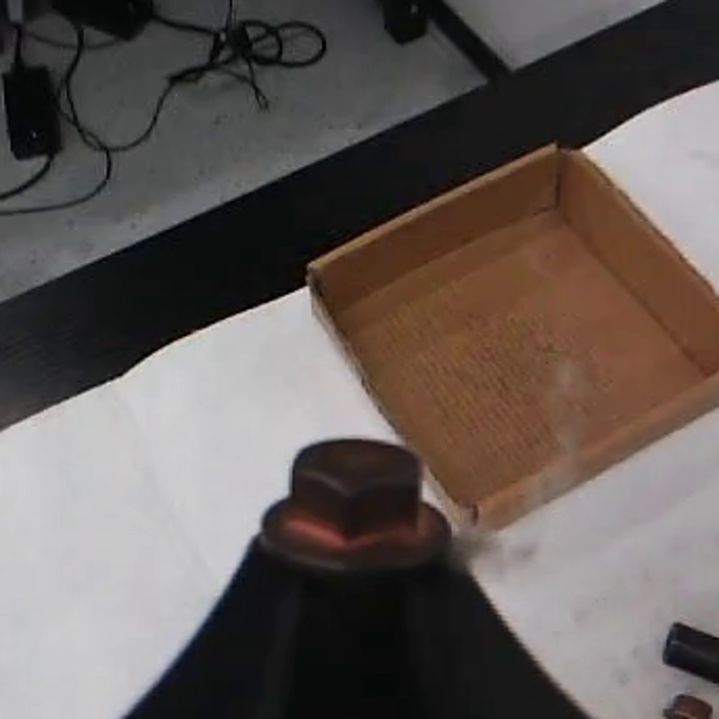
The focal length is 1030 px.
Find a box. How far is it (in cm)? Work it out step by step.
Pixel: (640, 270)
Edges: (382, 410), (672, 244)
Size in pixels = sqrt((672 - 382)**2 + (410 - 244)**2) = 334 px
Real size ~ 16.2 cm
Distance from the camera = focal length * real size / size in pixels = 1030 * 16.2 / 334 = 50.0 cm
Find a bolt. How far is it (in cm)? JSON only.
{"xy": [354, 496], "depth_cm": 10.3}
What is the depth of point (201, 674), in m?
0.085
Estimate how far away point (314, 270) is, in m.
0.514
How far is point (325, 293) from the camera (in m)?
0.526
